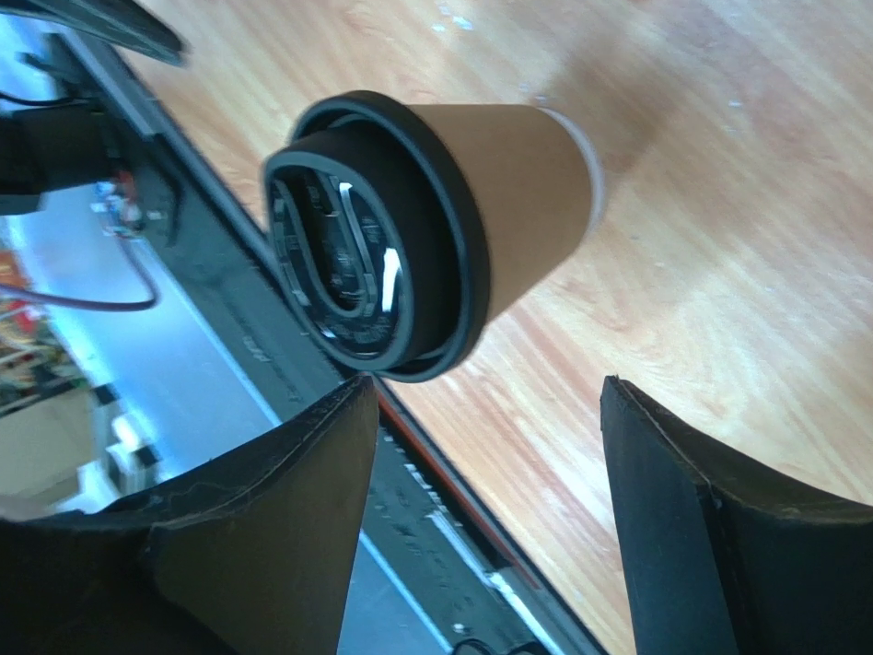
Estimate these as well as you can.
Operator: lateral offset of the cup near <509, 189> from the gripper fingers?
Robot: Right: 0.007 m
Operator: Guess how far the cup near <509, 189> is from the lens.
Robot: 0.175 m
